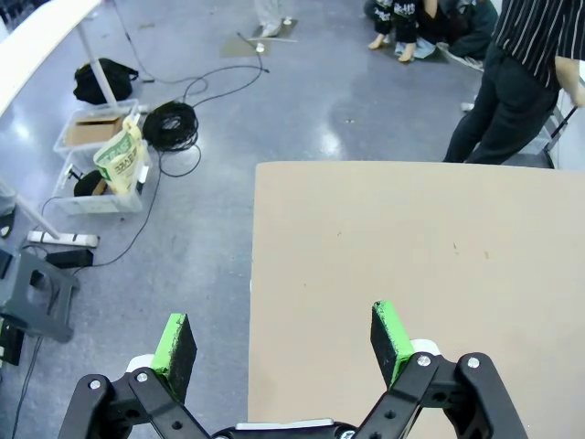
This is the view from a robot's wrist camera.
Give me the depth of the spot at 547,51. No need to be exact. Don't use digits.
Sixty-seven centimetres
Give me the depth of the spot at 445,119. No need to be exact. Don't use digits.
One hundred ninety-four centimetres
Give me the depth of the spot at 368,407. No need to be exact. Don't use digits.
Thirty-nine centimetres
